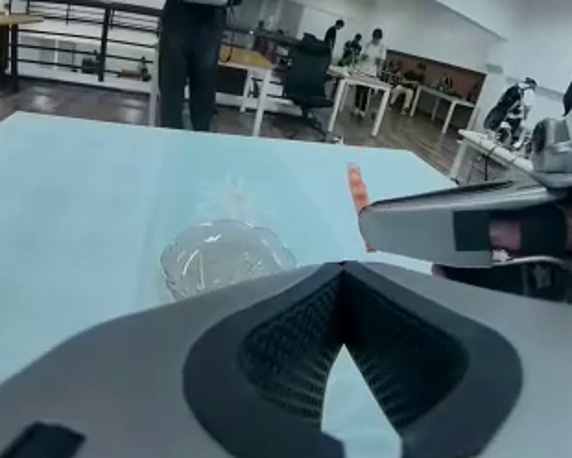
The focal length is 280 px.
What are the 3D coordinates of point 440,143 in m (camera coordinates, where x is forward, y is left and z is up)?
(3.704, -2.353, 1.208)

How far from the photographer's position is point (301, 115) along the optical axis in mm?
3156

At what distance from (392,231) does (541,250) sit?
0.077 meters

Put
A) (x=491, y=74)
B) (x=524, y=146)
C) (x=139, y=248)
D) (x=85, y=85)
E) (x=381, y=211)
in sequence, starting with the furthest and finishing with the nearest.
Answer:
(x=491, y=74)
(x=85, y=85)
(x=524, y=146)
(x=139, y=248)
(x=381, y=211)

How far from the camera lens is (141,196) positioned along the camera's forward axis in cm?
44.6

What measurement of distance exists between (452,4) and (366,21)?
6.651 feet

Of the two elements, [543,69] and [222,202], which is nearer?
[222,202]

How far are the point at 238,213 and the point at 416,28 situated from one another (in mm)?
5758

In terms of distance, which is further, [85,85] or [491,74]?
[491,74]

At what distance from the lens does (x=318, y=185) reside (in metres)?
0.590

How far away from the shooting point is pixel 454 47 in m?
3.950

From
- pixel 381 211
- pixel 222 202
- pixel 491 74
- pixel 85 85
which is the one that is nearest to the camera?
pixel 381 211

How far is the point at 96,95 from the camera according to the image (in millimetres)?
2442

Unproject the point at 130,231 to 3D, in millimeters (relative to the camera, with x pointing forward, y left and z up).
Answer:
(386, 216, -13)

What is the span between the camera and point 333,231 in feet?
1.579

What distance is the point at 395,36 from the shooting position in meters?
4.179

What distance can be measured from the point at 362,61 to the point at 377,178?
149.65 inches

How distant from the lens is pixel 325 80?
2775 millimetres

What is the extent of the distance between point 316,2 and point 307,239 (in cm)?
582.3

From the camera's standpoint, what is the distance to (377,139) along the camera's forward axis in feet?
10.566

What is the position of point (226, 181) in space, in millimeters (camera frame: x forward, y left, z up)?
(533, 115, 86)

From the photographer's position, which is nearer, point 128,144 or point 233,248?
point 233,248

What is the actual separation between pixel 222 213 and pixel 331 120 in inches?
114.10
